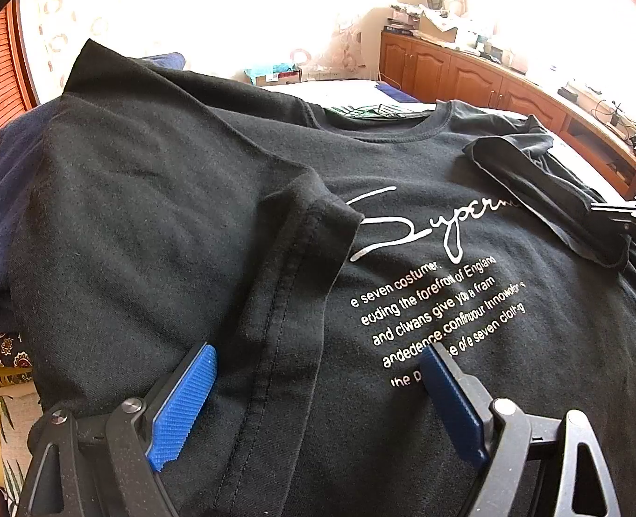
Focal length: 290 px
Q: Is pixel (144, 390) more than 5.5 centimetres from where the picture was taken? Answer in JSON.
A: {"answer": true}
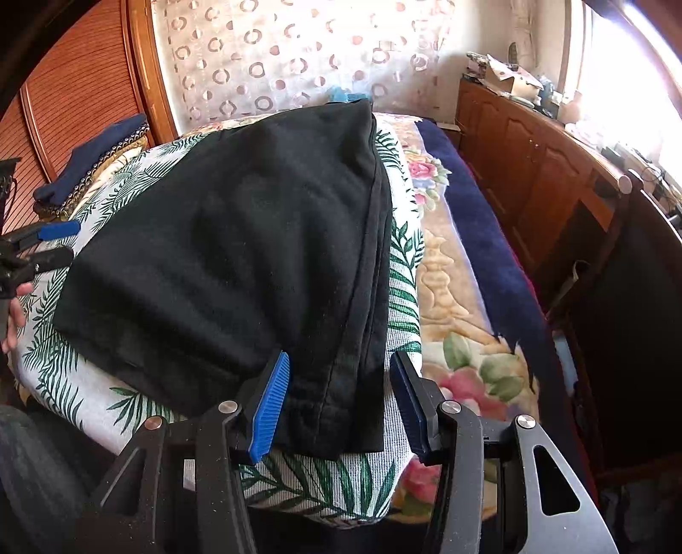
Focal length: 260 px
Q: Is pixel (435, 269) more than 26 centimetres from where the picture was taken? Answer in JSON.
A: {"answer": true}
